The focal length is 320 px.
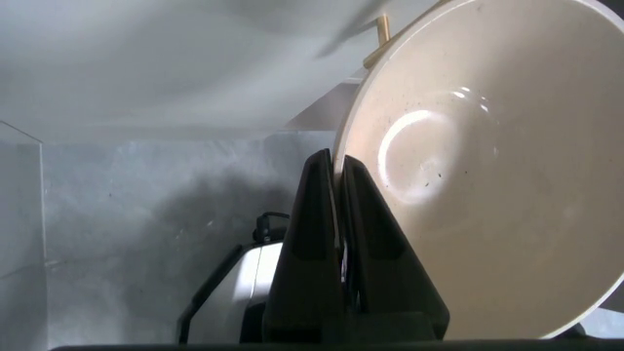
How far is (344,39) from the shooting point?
31.2 centimetres

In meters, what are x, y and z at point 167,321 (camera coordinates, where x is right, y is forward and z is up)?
(-0.322, 0.713, -0.320)

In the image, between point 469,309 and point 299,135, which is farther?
point 299,135

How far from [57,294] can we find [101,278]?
0.265ft

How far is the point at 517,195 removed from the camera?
0.188 m

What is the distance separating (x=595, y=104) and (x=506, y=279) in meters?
0.102

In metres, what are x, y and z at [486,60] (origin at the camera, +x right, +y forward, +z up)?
(0.092, 0.165, 0.062)

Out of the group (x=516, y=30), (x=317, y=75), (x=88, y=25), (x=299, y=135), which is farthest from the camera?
(x=299, y=135)

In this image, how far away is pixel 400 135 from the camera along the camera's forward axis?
0.179 meters

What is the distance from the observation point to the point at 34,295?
0.585m

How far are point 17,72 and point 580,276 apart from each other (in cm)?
45.8

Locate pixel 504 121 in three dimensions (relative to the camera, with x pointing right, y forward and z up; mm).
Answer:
(115, 185, 34)

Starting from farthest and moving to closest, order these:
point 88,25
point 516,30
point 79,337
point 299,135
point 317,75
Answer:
1. point 299,135
2. point 79,337
3. point 317,75
4. point 88,25
5. point 516,30

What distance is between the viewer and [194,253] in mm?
746

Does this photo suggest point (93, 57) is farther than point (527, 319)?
Yes

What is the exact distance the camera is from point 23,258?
1.830 ft

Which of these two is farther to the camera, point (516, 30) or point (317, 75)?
point (317, 75)

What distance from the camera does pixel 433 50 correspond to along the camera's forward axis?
0.152 m

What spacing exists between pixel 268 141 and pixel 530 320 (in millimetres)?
735

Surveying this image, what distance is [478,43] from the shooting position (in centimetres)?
15.6

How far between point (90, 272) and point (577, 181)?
0.806 meters

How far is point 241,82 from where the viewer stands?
0.395m

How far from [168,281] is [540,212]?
73.6cm
